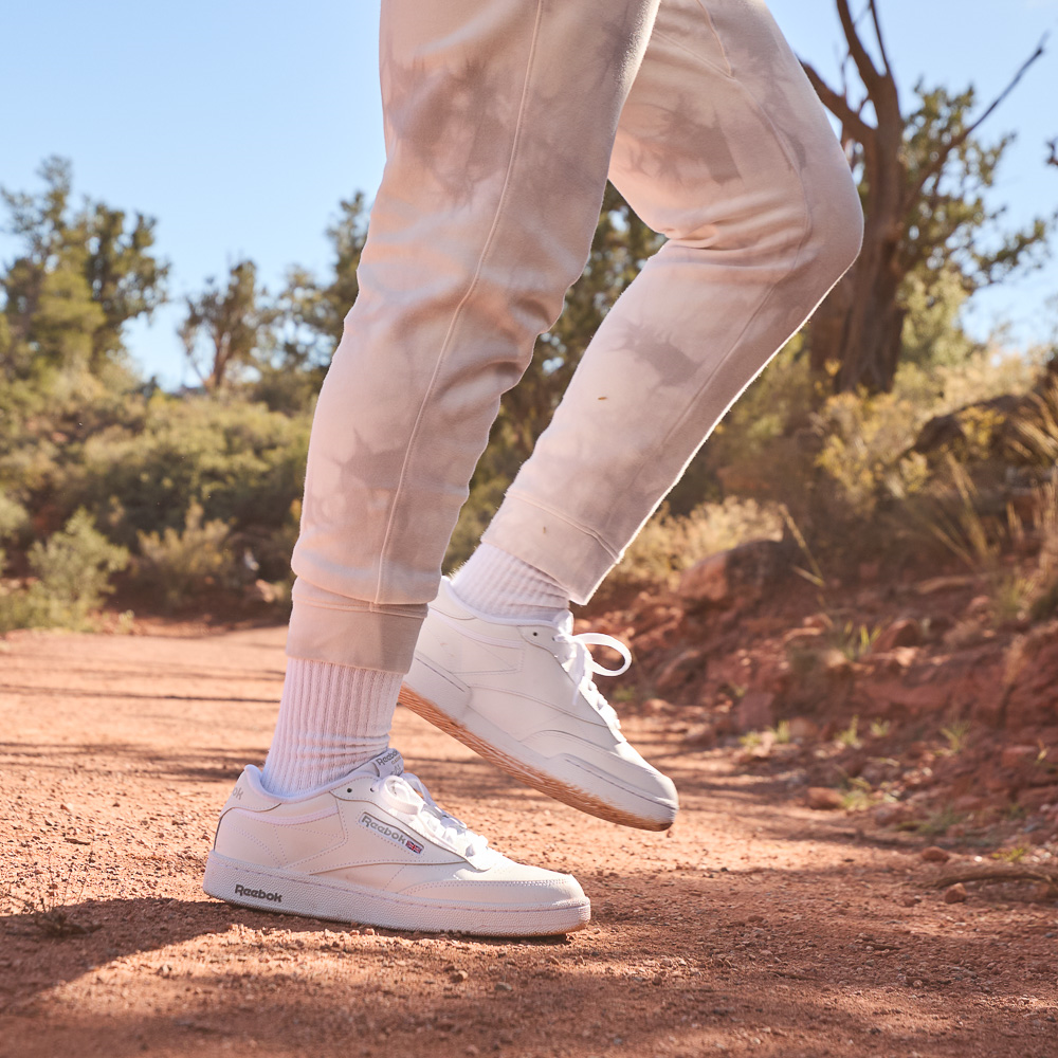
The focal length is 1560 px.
Q: the depth at the white shoelace seen at column 431, row 813?
A: About 1193 millimetres.
Q: Please give distance of the white sneaker seen at column 381, row 860 from the white shoelace seen at column 431, row 813.
A: approx 64 millimetres
Q: Estimate the distance between the camera and the white crew sock seen at column 328, row 724.
A: The depth is 1140 millimetres.
Q: Along the viewing direction, how far away is the white sneaker seen at column 381, row 860?
A: Close to 1145 millimetres.
Q: Compared with the point at column 413, row 36, is the point at column 748, row 273 farther from the camera?
A: Yep
Q: How far is the point at column 747, row 234 from where the picture was taken?
A: The depth is 1233 millimetres.
